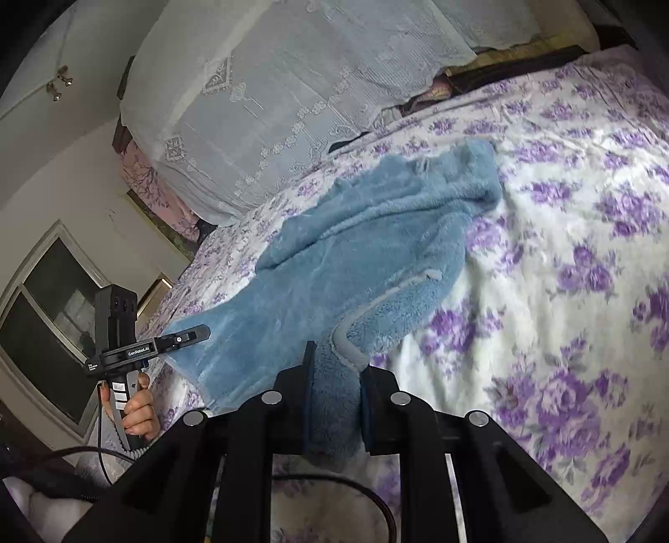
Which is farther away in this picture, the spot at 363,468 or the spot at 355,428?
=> spot at 363,468
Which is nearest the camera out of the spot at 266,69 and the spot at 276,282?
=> spot at 276,282
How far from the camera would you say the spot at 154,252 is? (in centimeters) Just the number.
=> 158.8
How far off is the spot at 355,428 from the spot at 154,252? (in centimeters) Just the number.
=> 206.2
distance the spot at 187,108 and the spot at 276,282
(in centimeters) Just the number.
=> 99.5
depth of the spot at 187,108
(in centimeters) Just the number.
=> 74.7
